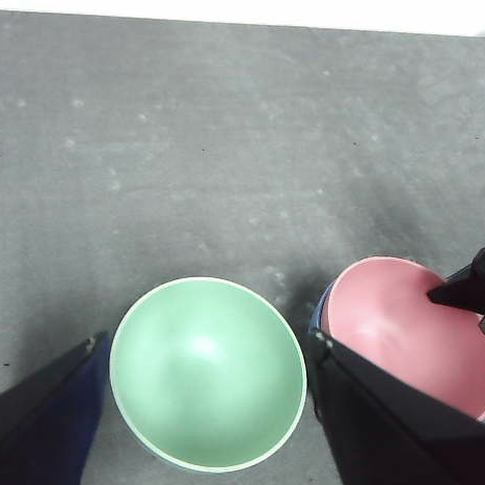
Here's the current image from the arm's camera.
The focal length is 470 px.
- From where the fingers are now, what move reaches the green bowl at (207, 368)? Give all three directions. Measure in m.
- 0.002 m to the left, 0.173 m down and 0.240 m forward
